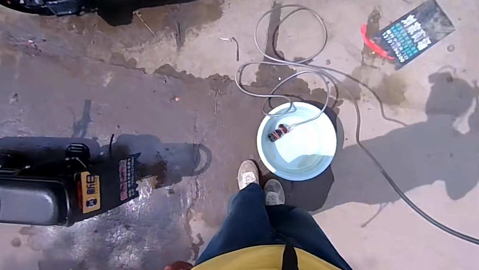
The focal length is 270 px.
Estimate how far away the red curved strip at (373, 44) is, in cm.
137.4
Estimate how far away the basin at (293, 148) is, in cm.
132.1
